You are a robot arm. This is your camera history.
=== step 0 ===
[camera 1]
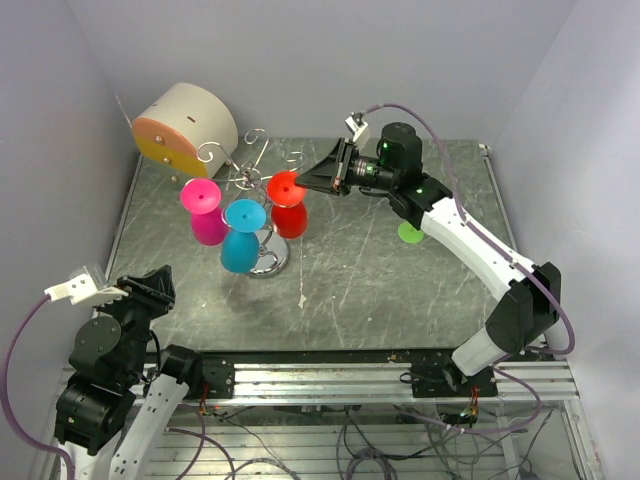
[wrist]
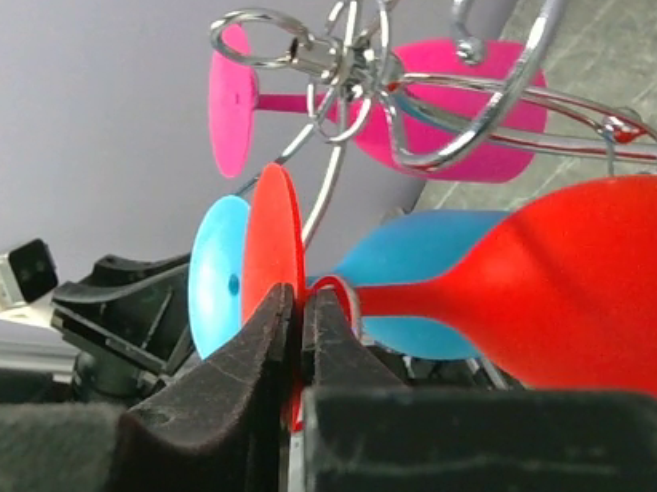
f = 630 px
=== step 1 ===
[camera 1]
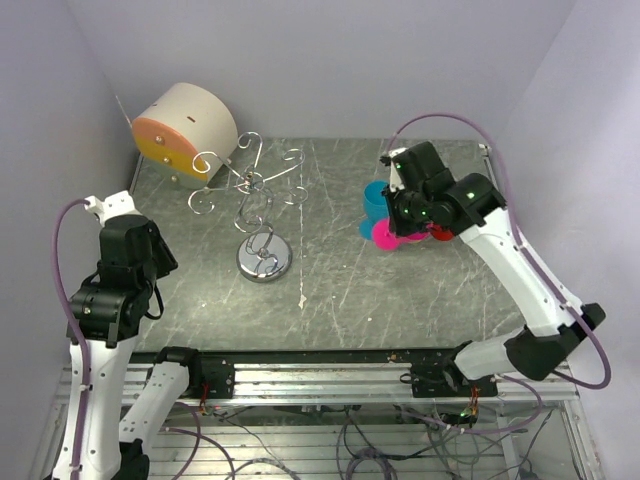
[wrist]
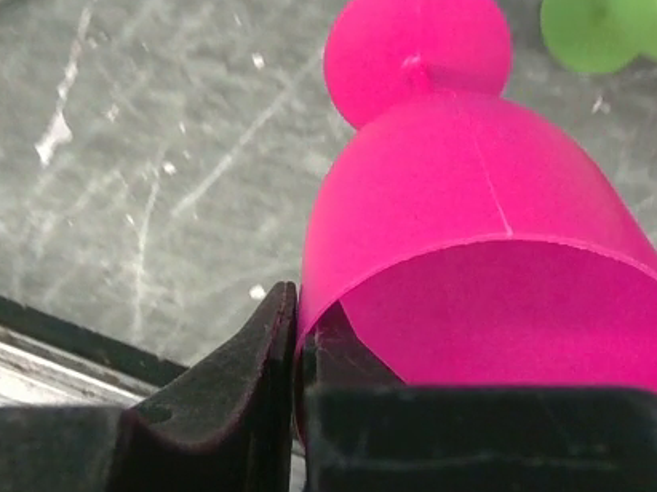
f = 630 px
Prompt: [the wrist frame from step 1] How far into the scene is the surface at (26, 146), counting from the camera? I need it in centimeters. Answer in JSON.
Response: {"value_cm": 43.0}

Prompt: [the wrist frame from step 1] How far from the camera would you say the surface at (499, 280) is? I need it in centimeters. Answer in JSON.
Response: {"value_cm": 16.8}

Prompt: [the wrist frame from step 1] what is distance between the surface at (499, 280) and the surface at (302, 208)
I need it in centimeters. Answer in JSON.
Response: {"value_cm": 27.5}

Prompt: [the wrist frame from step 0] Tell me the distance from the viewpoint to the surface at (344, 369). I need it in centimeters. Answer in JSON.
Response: {"value_cm": 9.3}

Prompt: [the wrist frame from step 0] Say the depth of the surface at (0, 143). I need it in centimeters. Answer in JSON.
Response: {"value_cm": 64.4}

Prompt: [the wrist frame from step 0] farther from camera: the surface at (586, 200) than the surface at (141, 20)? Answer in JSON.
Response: {"value": false}

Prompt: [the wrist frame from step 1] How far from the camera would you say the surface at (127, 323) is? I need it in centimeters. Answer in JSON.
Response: {"value_cm": 45.7}

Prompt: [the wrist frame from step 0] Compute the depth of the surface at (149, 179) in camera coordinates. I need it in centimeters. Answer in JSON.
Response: {"value_cm": 71.1}

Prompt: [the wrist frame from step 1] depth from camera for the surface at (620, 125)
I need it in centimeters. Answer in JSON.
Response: {"value_cm": 41.6}

